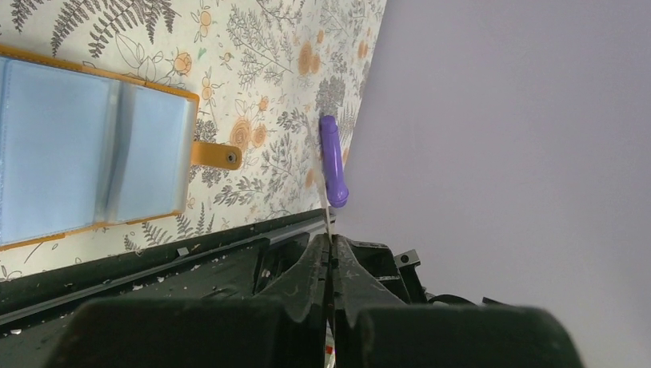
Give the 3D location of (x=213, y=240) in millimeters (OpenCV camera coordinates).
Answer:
(-124, 63, 383)

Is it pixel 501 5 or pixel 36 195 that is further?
pixel 501 5

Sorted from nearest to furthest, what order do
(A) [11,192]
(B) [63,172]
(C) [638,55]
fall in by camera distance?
(A) [11,192], (B) [63,172], (C) [638,55]

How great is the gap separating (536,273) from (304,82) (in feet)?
2.142

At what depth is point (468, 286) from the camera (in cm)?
78.7

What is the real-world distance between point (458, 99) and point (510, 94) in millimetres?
110

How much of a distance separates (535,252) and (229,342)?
0.865 meters

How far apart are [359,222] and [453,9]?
1.803ft

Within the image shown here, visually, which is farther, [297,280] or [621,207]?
[621,207]

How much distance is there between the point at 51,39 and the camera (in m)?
0.182

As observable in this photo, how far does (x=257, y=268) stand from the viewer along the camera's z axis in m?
0.498

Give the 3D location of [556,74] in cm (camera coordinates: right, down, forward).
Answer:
(49.7, -23.6, 72.6)

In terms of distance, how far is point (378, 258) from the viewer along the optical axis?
0.803 ft

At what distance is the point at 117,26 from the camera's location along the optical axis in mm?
214

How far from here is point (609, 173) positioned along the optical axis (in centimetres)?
69.9

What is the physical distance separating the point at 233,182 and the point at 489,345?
14.82 inches

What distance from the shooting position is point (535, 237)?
0.742m

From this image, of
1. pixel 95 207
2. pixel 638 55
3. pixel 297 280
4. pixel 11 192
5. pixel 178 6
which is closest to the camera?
pixel 297 280

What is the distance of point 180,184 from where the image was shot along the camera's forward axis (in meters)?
0.286

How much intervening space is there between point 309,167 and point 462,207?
40.0 cm

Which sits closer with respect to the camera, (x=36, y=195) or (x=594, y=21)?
(x=36, y=195)

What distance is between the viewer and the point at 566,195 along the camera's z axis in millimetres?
723

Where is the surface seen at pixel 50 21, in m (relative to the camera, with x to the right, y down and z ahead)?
(-0.143, -0.085, 0.180)
